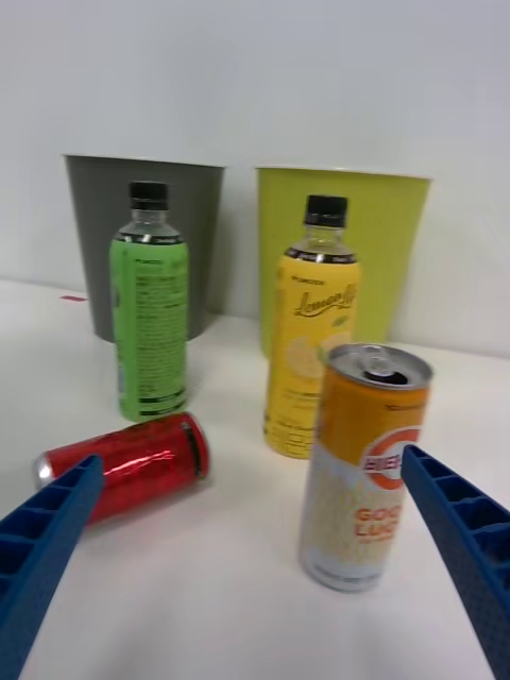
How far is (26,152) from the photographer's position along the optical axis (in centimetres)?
67.2

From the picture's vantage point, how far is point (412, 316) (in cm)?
60.9

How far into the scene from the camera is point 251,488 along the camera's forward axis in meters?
0.309

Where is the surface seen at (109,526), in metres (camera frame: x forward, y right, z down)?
(0.266, -0.092, 0.120)

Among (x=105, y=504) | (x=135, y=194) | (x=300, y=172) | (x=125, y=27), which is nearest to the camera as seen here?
(x=105, y=504)

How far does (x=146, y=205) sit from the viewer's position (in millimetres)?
325

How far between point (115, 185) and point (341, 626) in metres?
0.432

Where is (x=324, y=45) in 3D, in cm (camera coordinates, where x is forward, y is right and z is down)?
(51.4, 8.8, -36.9)

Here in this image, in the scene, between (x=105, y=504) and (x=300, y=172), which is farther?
(x=300, y=172)

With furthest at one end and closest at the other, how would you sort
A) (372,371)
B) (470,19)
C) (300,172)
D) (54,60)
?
(54,60) > (470,19) > (300,172) > (372,371)

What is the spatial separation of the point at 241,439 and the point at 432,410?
0.213 m

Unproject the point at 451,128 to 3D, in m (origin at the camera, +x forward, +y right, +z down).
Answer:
(0.509, 0.244, -0.263)

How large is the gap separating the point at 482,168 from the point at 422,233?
4.02 inches

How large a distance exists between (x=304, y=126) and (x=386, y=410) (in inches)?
18.99

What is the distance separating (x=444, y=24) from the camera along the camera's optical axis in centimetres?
47.8

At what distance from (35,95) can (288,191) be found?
47.9 centimetres

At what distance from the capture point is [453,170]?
0.526m

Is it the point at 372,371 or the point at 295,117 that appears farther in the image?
the point at 295,117

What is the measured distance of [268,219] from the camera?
46.5 cm

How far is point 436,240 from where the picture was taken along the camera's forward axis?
1.844ft

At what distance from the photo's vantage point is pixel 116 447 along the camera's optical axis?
0.853 ft

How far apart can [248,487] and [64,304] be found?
1.670 feet

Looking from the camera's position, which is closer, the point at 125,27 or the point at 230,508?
the point at 230,508
